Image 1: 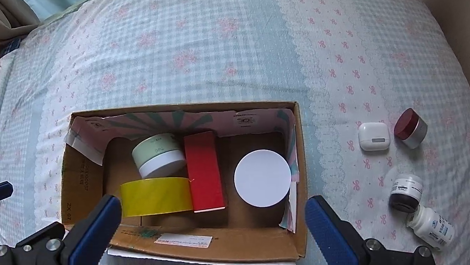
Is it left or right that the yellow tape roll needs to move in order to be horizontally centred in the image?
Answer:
right
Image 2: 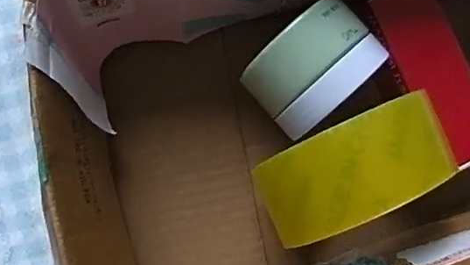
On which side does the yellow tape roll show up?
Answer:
right
